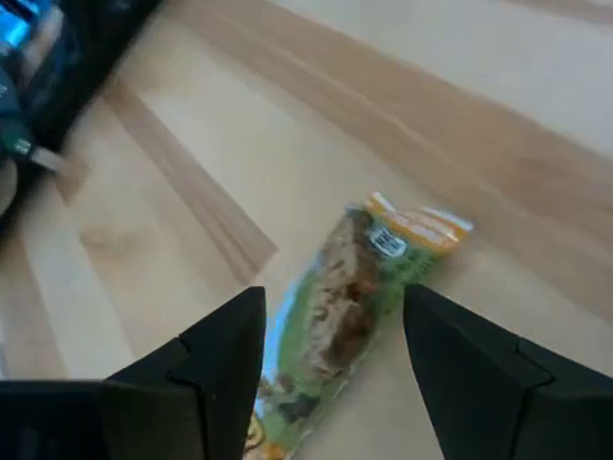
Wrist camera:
Need the farther of the spot at pixel <252, 111> and the spot at pixel <210, 69> from the camera.
(a) the spot at pixel <252, 111>
(b) the spot at pixel <210, 69>
Answer:
b
Which one is less deep in the scene, the spot at pixel <405, 313> or the spot at pixel <602, 92>?
(a) the spot at pixel <602, 92>
(b) the spot at pixel <405, 313>
Answer:
b
Of the spot at pixel <3, 228> and the spot at pixel <385, 35>, which is a longer way from the camera?
(a) the spot at pixel <3, 228>
(b) the spot at pixel <385, 35>
Answer:
a
For this image, determine the depth of the spot at pixel <339, 99>.
(a) 5.2 in
(b) 10.2 in
(c) 14.3 in
(d) 7.3 in
Answer:
d
how far is it the spot at pixel <405, 313> to the spot at pixel <210, 69>
(a) 4.2 in
(b) 7.9 in
Answer:
b
If you stretched a string from the spot at pixel <252, 111> straight to the spot at pixel <385, 35>, how long would it be?
(a) 2.9 in
(b) 1.4 in
(c) 2.0 in
(d) 4.2 in
Answer:
a
Kindly provide the distance between the spot at pixel <3, 228> and the spot at pixel <602, 92>.
(a) 26.3 in
(b) 15.4 in
(c) 45.0 in
Answer:
b
